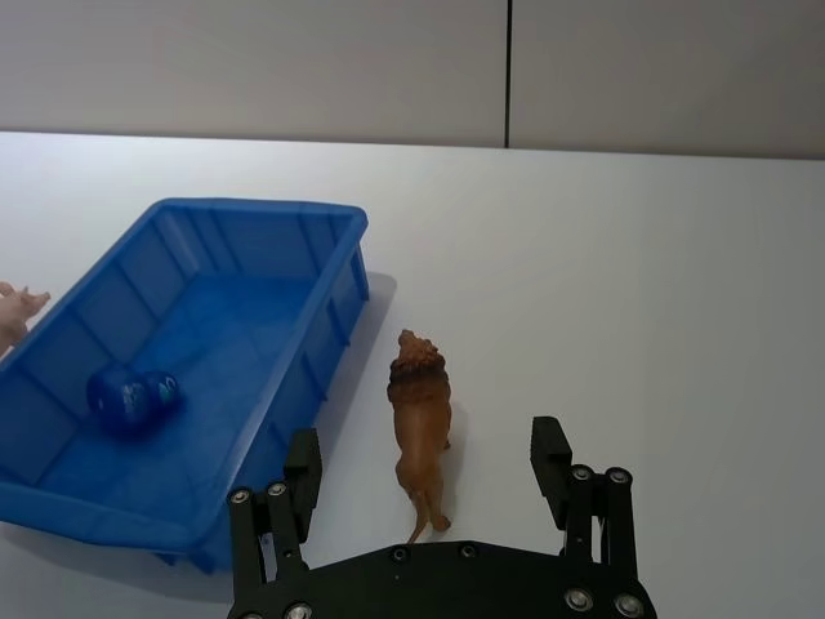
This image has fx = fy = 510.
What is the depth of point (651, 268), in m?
0.389
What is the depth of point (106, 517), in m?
0.221
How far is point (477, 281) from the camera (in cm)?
40.3
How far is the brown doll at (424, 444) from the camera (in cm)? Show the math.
Real size ≈ 10.4 cm
Endpoints: (412, 332), (434, 529)
Apparent size = √((434 - 412)² + (529 - 332)²) = 198 px
Distance from the camera = focal length · real size / apparent size = 510 · 10.4 / 198 = 26.8 cm
